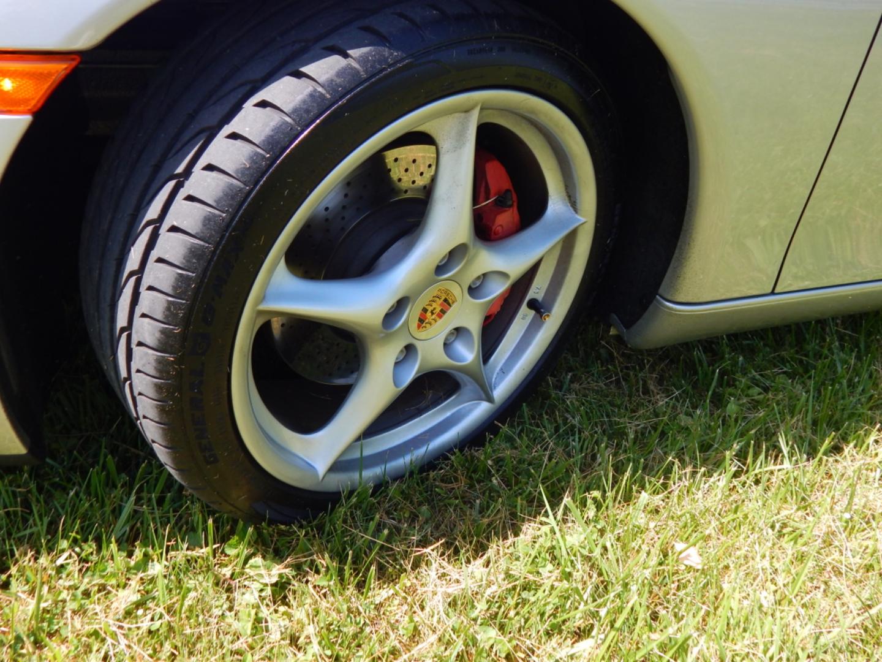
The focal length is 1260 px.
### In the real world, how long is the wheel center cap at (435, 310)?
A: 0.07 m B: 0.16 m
A

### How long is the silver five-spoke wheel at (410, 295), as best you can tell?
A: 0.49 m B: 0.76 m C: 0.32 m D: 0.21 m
A

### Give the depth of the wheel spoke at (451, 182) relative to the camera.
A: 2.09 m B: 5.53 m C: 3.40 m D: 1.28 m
D

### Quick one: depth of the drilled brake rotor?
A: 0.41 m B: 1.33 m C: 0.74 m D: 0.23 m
B

